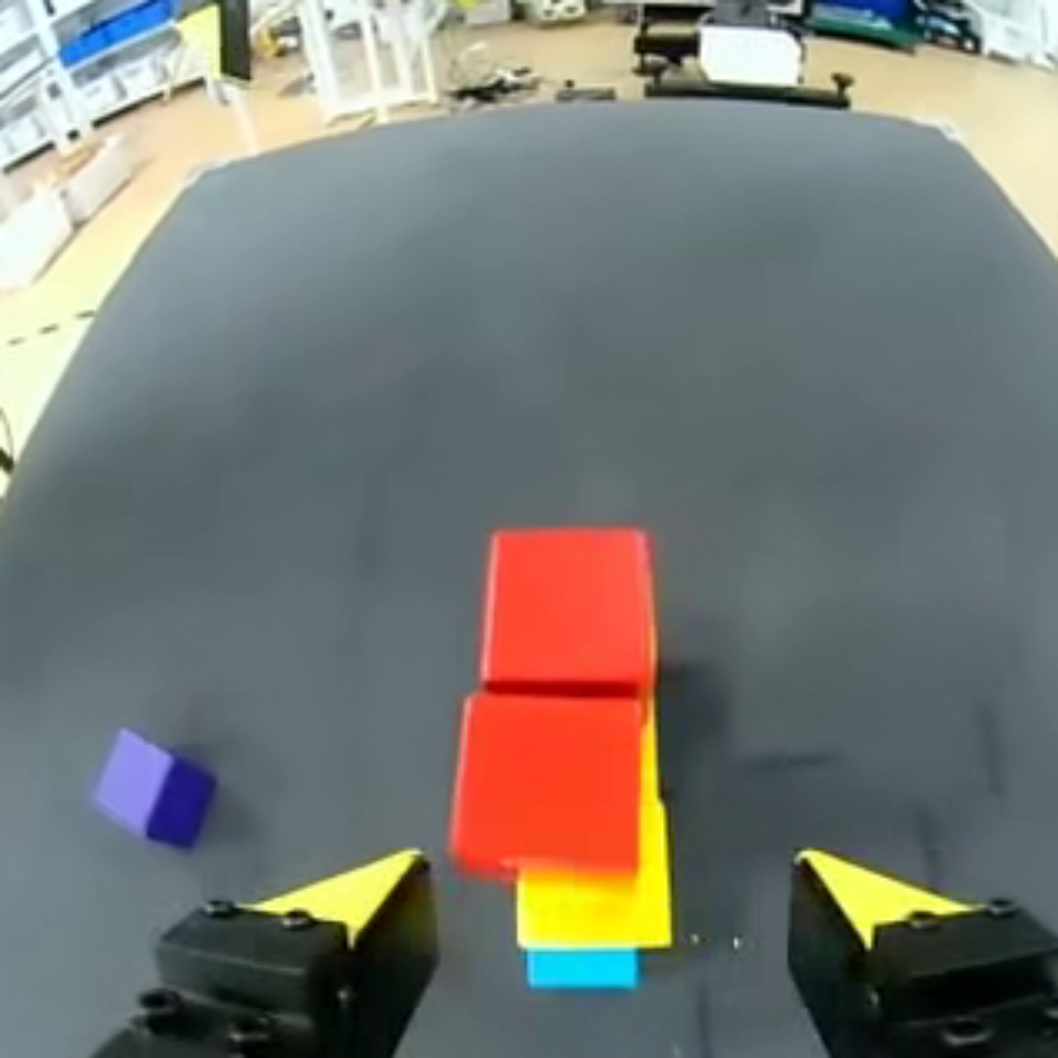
### Edge to edge, how wide is the red cube at pixel (565, 632)? Tell me briefly.
Approximately 0.029 m.

### Estimate the distance between the camera and the small purple cube at pixel (158, 792). Answer in a sentence.
That's 0.191 m.

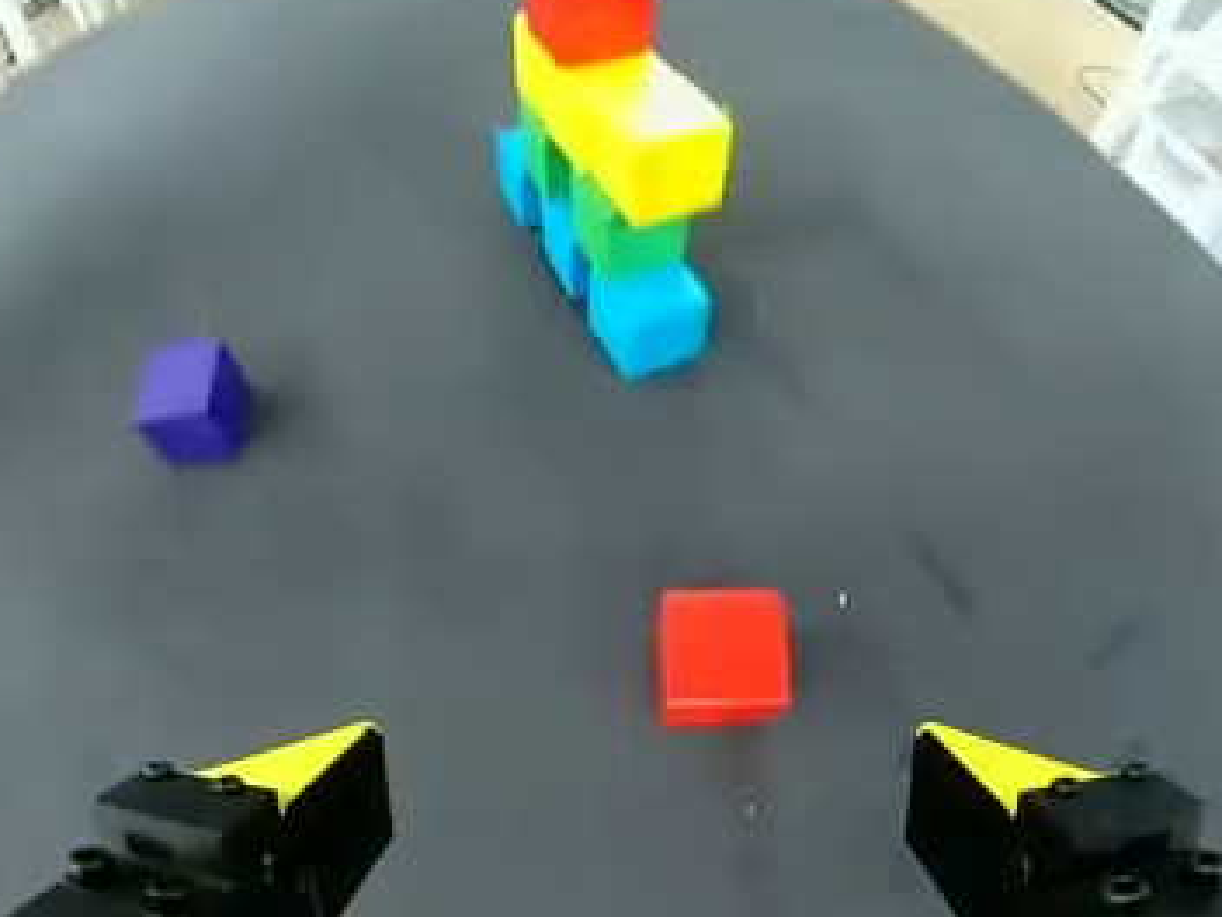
### Estimate the distance between the camera and the small purple cube at pixel (192, 408). Answer in a sentence.
That's 0.194 m.

